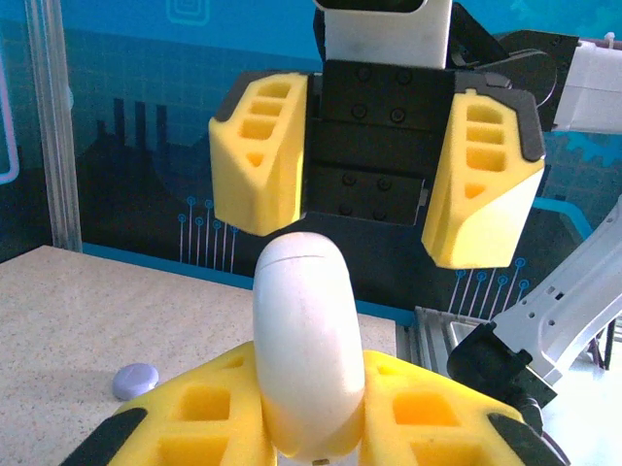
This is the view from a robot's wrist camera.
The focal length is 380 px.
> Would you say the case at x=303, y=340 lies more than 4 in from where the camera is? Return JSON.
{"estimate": false}
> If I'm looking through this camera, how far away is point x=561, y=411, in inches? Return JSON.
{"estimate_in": 20.1}
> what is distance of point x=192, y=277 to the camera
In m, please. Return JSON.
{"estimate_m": 0.769}
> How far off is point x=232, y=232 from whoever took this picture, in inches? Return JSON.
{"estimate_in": 29.1}
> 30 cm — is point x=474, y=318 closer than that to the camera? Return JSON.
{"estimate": false}
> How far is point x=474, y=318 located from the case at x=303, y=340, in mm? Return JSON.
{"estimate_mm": 716}
